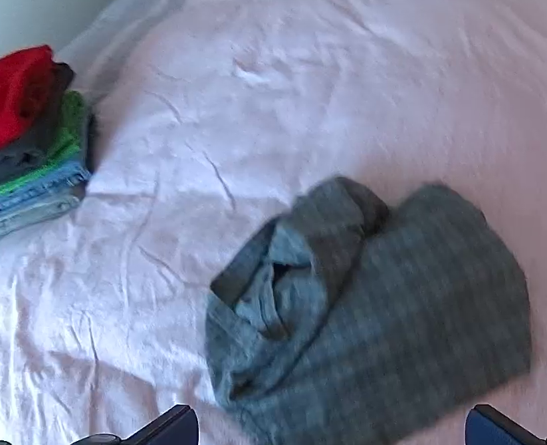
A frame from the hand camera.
The range from the camera to pixel (22, 237) is 0.69 metres.
The depth of pixel (420, 186) is 0.51 metres.
The camera's distance to pixel (105, 146) comes out to 0.78 metres.
From the lens, pixel (113, 15) is about 1.12 metres away.
As the crow flies, pixel (22, 237) to pixel (539, 428) is 0.71 metres.
Between pixel (338, 34) and pixel (463, 257), the greater distance from the camera belongs to pixel (338, 34).
